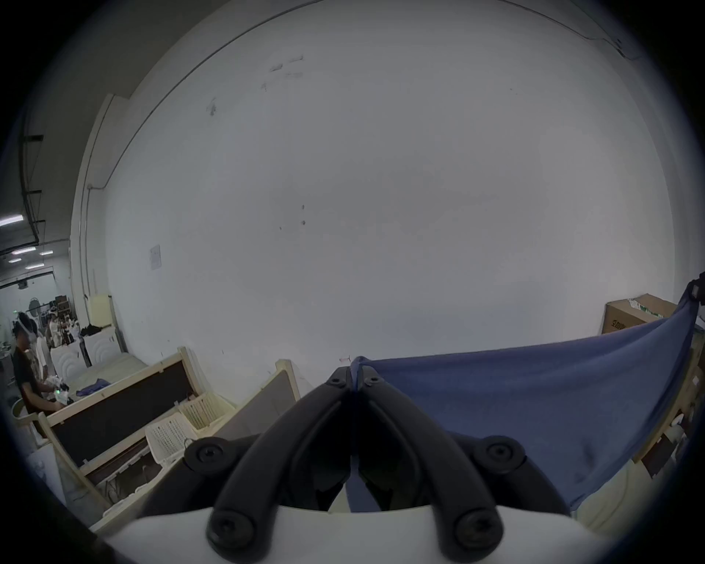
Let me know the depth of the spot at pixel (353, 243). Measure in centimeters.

Around 71.5 centimeters.

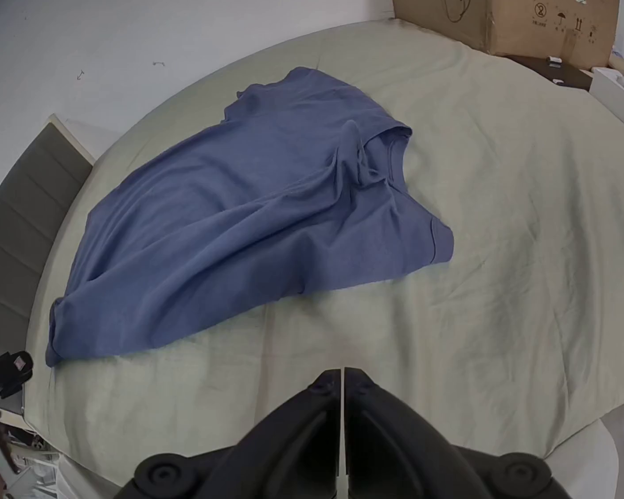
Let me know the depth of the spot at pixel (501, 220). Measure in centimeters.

Around 16.7 centimeters.

